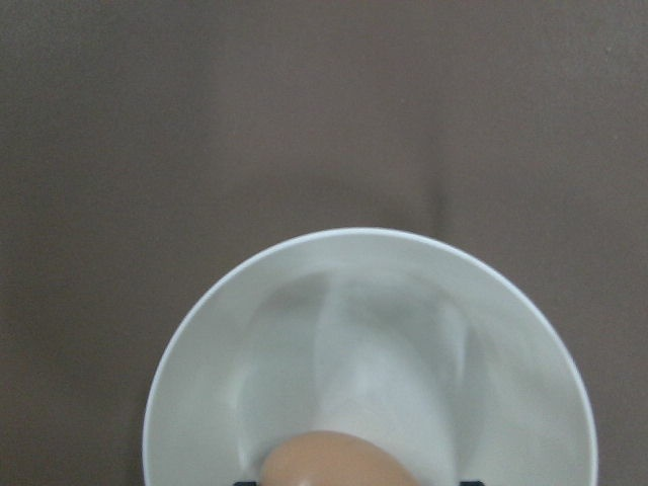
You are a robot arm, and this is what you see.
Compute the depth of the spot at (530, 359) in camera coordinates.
~13.8cm.
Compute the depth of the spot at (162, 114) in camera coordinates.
~17.9cm.
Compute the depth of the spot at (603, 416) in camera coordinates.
~16.6cm.
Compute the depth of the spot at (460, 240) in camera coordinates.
~17.1cm.
